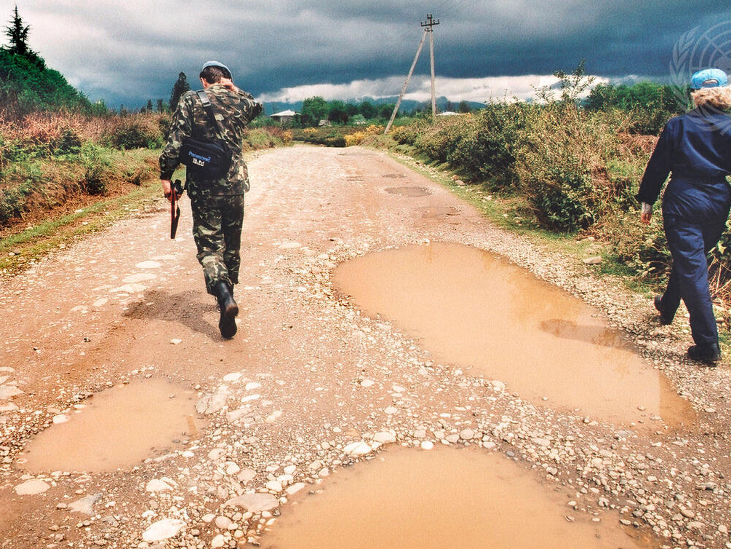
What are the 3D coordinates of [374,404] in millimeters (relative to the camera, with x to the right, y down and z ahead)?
(60, 787, 2998)

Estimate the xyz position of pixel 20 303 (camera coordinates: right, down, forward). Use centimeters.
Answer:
(-305, 26, 451)

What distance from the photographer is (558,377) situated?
3.38 meters

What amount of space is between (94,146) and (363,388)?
9537mm

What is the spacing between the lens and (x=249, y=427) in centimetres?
278

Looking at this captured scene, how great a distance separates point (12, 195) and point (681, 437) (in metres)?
8.68

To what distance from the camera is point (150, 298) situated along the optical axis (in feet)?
15.2

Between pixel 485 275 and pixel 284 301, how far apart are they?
2330 millimetres

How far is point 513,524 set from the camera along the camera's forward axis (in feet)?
7.03

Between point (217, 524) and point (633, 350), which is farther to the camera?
point (633, 350)

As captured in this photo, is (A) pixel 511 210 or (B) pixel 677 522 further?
(A) pixel 511 210

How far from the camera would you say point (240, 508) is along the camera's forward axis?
222cm

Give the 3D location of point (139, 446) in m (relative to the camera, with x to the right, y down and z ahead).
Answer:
(-1.19, 0.91, 2.66)

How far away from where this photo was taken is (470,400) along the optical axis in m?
3.05

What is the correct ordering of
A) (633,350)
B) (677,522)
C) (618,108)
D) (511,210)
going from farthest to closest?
1. (618,108)
2. (511,210)
3. (633,350)
4. (677,522)

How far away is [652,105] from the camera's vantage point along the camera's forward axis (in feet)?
37.1

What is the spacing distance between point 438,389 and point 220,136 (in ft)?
8.23

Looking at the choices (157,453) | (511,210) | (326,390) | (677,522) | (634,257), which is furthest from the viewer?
(511,210)

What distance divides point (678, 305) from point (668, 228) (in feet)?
2.84

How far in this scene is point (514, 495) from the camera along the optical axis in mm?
2298

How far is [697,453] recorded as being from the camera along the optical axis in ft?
8.35

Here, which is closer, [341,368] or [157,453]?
[157,453]

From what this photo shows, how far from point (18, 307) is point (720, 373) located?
560cm
